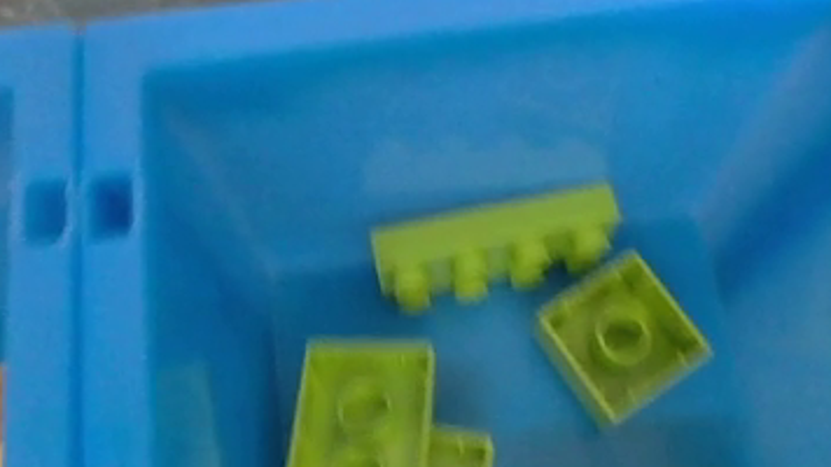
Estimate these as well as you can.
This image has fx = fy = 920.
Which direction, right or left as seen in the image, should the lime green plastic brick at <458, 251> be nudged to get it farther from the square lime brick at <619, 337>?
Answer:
left
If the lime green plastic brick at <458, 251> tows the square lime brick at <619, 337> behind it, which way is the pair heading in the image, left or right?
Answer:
left
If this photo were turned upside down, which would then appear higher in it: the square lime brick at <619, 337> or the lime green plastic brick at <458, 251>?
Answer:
the square lime brick
